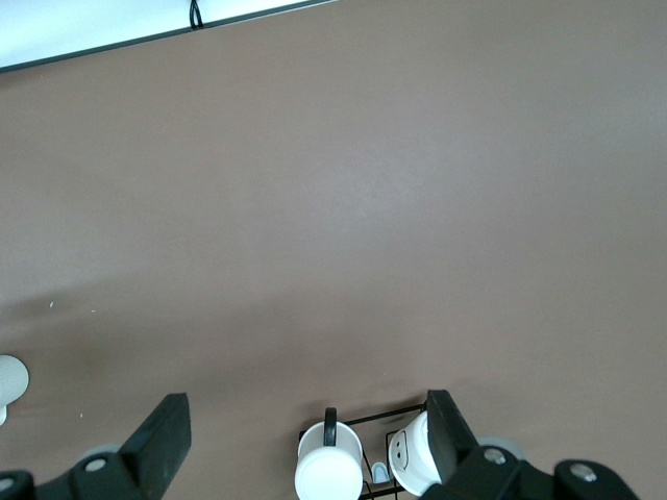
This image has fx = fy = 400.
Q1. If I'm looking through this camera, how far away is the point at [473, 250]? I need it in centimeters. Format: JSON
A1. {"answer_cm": 64.2}

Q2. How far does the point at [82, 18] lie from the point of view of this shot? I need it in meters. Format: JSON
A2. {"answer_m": 0.585}

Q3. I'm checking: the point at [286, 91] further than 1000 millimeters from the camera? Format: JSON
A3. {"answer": false}

